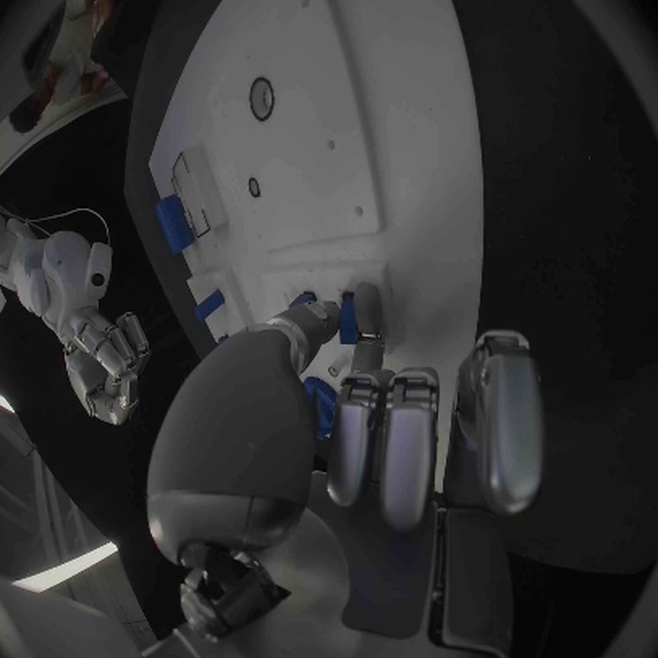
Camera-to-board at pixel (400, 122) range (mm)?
83 mm

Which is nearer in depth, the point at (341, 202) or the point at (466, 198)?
the point at (466, 198)

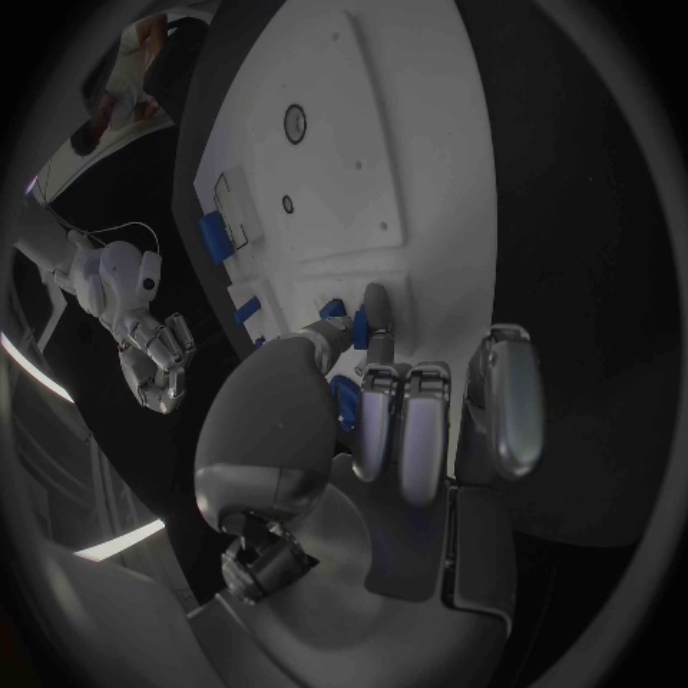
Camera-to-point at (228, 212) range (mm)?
175 mm

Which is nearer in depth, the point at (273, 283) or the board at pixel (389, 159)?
the board at pixel (389, 159)

